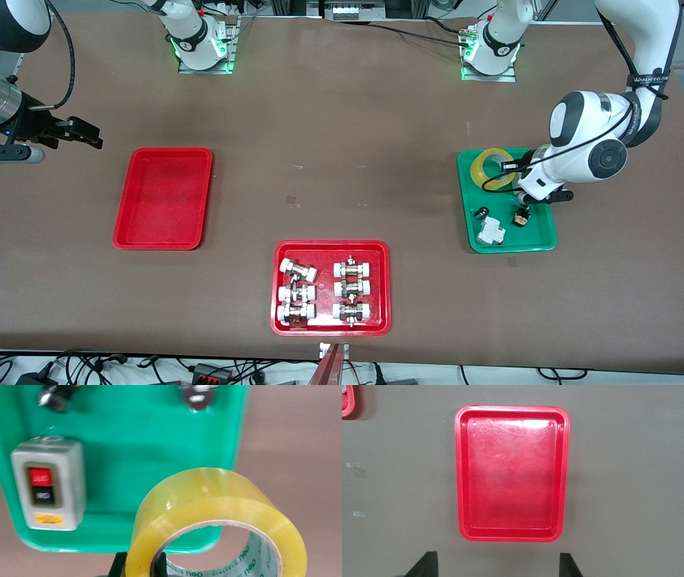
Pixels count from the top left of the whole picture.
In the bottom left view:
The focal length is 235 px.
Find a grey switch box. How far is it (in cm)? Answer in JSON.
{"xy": [49, 483], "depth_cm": 23.6}
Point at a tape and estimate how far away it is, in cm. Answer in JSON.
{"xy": [220, 504], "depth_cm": 12.0}
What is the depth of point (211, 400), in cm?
20.7
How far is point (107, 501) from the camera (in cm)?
30.8
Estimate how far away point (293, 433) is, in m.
0.27
